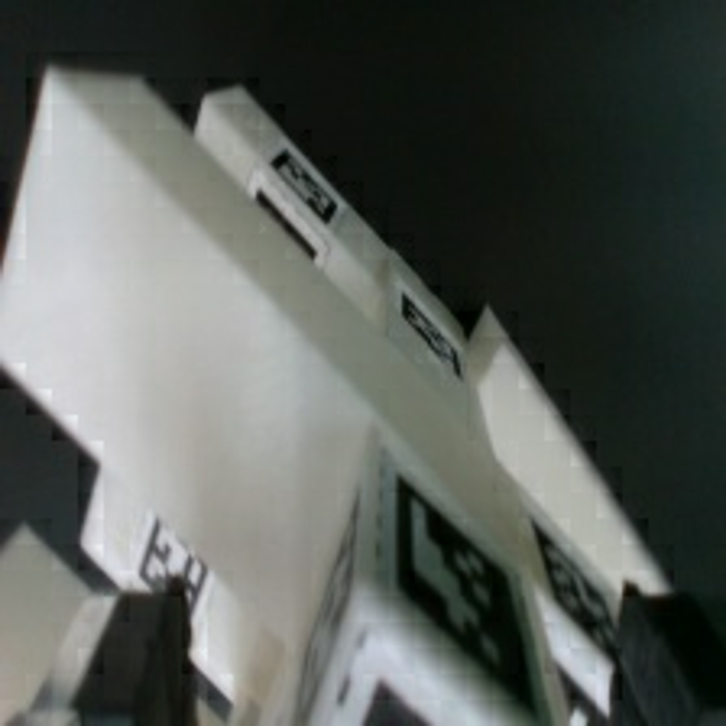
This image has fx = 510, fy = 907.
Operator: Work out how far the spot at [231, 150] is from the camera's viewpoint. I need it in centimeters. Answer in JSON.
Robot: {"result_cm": 14.5}
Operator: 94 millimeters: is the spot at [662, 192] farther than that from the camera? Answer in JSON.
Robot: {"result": true}
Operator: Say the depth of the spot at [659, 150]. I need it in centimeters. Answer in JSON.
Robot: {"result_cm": 17.0}
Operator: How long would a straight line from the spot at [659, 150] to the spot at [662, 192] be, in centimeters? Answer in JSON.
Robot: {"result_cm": 0.8}
